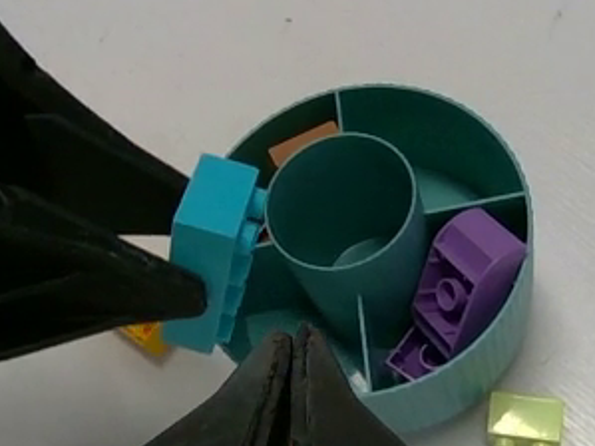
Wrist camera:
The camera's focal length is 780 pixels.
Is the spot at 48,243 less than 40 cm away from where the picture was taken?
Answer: yep
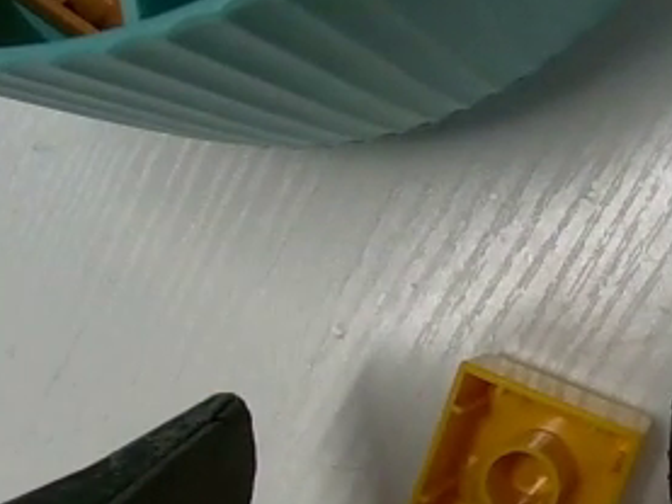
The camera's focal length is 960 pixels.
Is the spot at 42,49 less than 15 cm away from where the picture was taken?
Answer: yep
